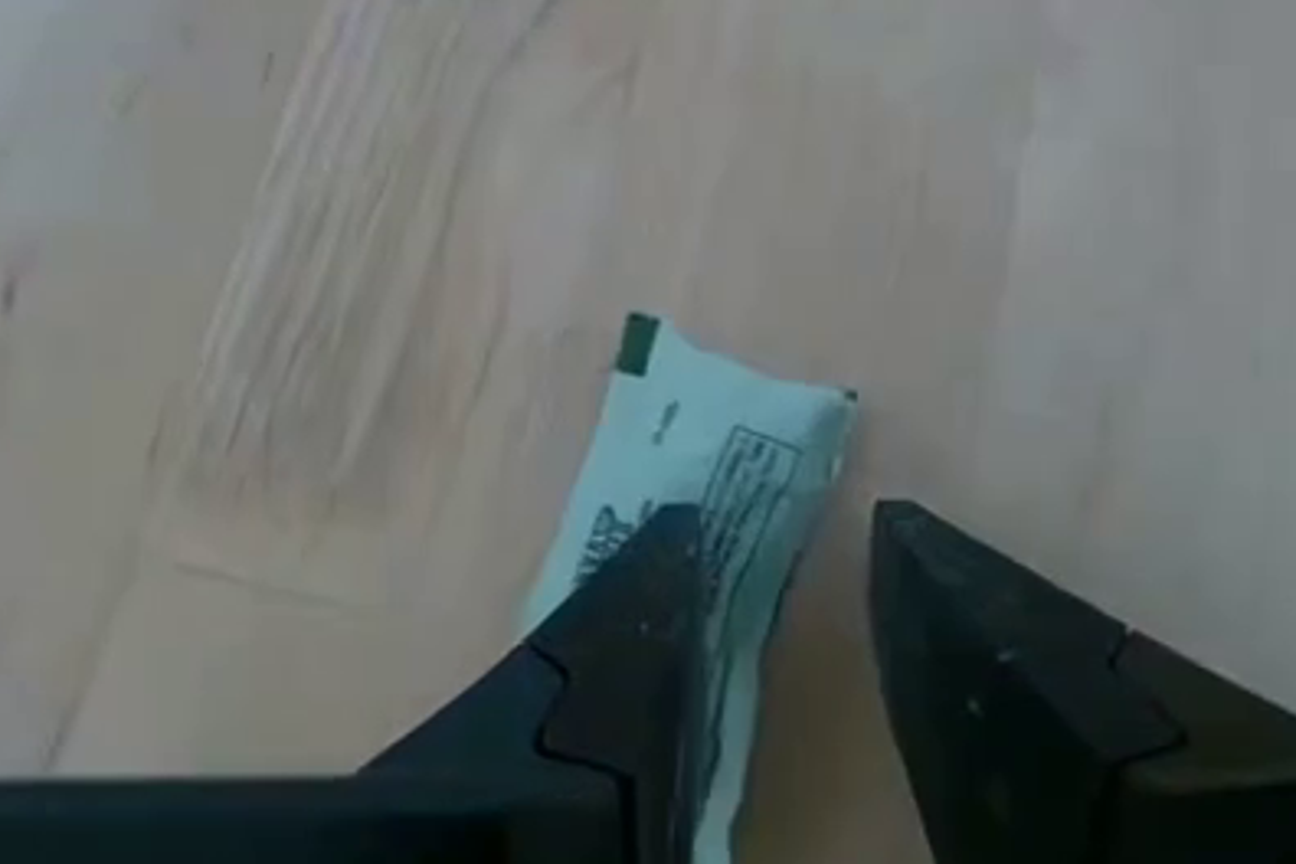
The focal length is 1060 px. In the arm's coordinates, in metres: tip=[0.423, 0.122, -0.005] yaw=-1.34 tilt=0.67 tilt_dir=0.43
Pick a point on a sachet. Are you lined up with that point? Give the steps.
Sachet: pixel (734, 450)
Spot straight below the gripper: (780, 533)
Gap right in the image: about -0.004 m
Gap up in the image: about 0.008 m
Image right, in the arm's axes = (cos(yaw), sin(yaw)) = (cos(-1.34), sin(-1.34)) = (0.229, -0.973)
Image up, in the arm's axes = (-sin(yaw), cos(yaw)) = (0.973, 0.229)
Move = gap right * image right + gap up * image up = -0.004 * (0.229, -0.973) + 0.008 * (0.973, 0.229) = (0.007, 0.006) m
Target = tip + move = (0.423, 0.122) + (0.007, 0.006) = (0.430, 0.128) m
Length of the move = sqrt(0.007^2 + 0.006^2) = 0.009 m
Lined up (within 0.02 m)? 0.009 < 0.02, so yes
